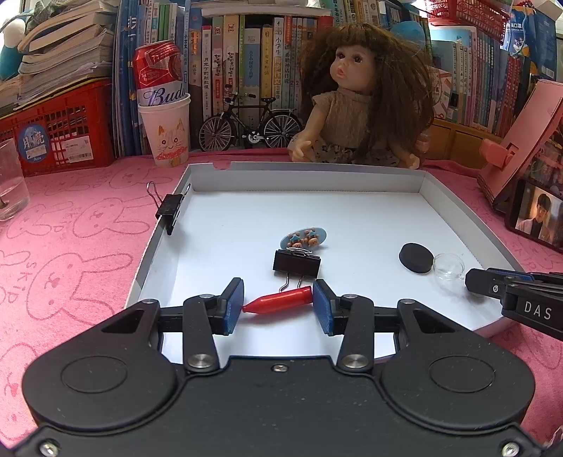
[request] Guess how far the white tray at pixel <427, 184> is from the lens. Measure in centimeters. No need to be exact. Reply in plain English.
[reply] Relative to the camera, the white tray at pixel <427, 184> sits at a depth of 30 cm.
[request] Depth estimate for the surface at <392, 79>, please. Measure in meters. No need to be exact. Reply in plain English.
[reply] The z-distance from the camera to the surface at <392, 79> is 0.27 m.
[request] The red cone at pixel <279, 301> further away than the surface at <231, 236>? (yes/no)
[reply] No
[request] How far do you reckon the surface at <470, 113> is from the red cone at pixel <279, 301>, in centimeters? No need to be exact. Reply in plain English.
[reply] The distance of the surface at <470, 113> from the red cone at pixel <279, 301> is about 56 cm.
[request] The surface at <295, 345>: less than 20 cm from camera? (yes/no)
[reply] Yes
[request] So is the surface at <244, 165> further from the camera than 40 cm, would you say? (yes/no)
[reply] No
